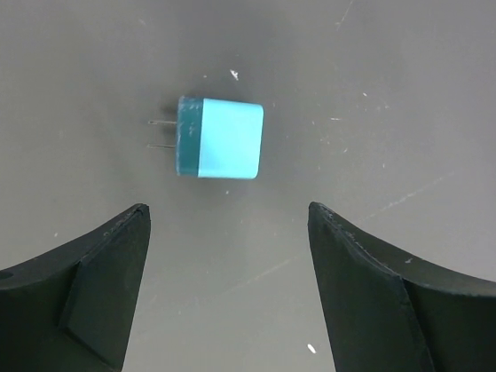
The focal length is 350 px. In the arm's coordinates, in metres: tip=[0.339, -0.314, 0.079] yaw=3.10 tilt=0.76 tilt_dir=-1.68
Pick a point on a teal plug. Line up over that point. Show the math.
Teal plug: at (217, 131)
Where the gripper would land: (223, 187)
Offset right in the image ≈ -0.003 m
Offset up in the image ≈ 0.034 m
Image right, in the arm's axes = (cos(yaw), sin(yaw)) = (cos(3.10), sin(3.10)) = (-0.999, 0.042)
Image up, in the arm's axes = (-sin(yaw), cos(yaw)) = (-0.042, -0.999)
Move = offset right · image right + offset up · image up = -0.003 · (-0.999, 0.042) + 0.034 · (-0.042, -0.999) = (0.002, -0.034) m
New position = tip + move = (0.339, -0.314) + (0.002, -0.034) = (0.341, -0.348) m
Length of the move = √(0.002² + (-0.034)²) = 0.034 m
Lined up before moving (within 0.02 m)? 0.034 ≥ 0.02, so no
